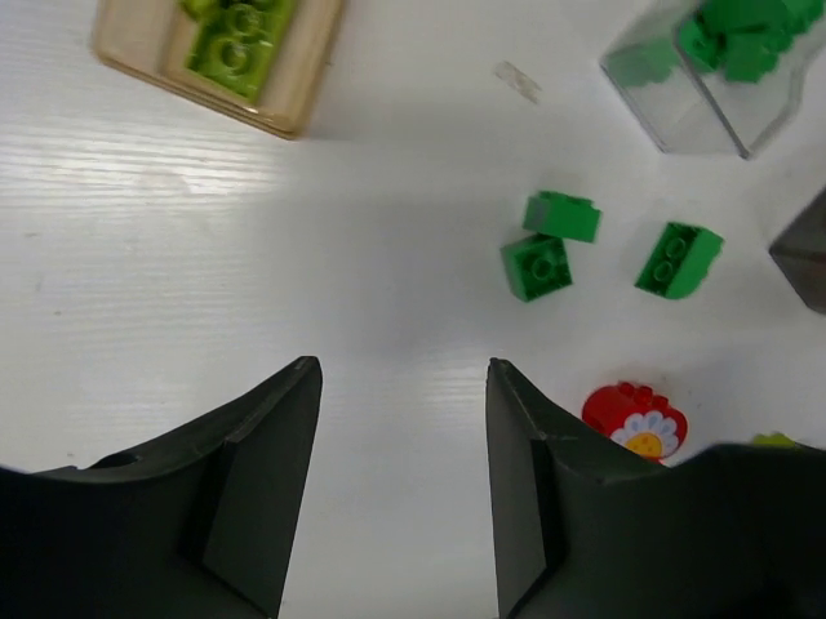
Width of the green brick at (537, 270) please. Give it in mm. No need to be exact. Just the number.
35
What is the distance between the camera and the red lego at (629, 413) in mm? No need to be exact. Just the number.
326
